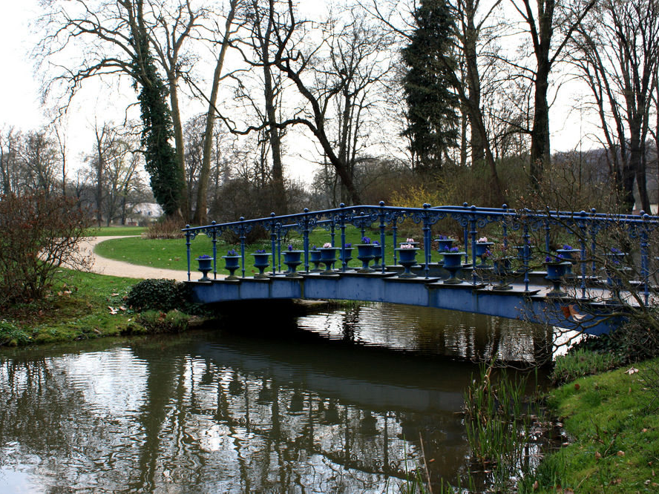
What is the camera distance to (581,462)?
4.24m

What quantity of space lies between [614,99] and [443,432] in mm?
20307

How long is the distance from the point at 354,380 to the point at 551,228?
348 centimetres

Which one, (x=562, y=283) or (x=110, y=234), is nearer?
(x=562, y=283)

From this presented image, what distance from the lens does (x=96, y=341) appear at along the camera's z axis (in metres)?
10.1

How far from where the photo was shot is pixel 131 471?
4.74 m

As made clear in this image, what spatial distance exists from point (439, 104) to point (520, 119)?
9016 millimetres

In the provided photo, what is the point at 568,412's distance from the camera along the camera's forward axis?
543 cm

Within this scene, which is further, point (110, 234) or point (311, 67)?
point (110, 234)

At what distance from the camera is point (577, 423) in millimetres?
5064

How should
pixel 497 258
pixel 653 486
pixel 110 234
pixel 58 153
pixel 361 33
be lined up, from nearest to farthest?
pixel 653 486 < pixel 497 258 < pixel 361 33 < pixel 110 234 < pixel 58 153

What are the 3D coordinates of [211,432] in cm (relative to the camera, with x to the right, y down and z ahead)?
(-123, 193, 562)

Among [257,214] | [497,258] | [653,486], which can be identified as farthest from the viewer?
[257,214]

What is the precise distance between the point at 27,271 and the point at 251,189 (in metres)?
11.2

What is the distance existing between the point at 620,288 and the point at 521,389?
5.10ft

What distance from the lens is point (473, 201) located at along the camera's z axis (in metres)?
19.8

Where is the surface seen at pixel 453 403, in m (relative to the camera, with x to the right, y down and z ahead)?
(1.47, 1.84, 6.39)

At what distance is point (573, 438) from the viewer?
492 cm

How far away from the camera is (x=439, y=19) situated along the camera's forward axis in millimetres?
24705

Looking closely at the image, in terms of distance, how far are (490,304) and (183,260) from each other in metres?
12.7

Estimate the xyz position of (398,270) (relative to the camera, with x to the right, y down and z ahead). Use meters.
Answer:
(1.33, 0.45, 10.42)

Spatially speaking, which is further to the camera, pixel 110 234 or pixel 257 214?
pixel 110 234

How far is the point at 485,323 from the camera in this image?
11374 millimetres
